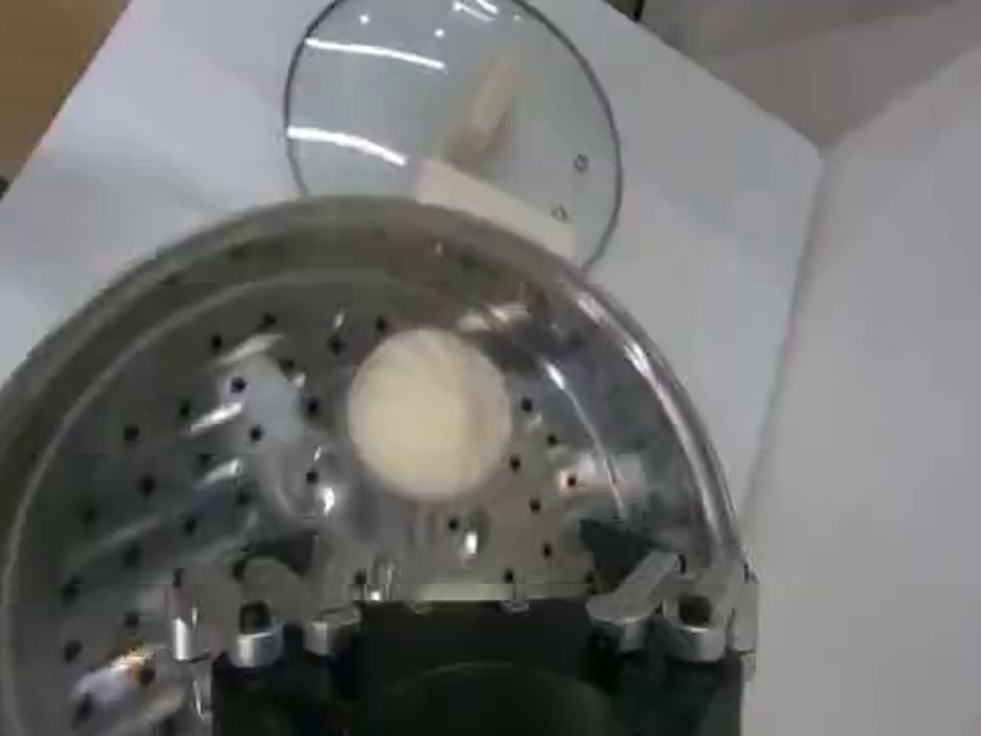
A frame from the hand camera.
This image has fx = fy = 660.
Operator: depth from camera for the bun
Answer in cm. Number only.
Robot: 26.9
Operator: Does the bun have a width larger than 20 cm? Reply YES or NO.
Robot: NO
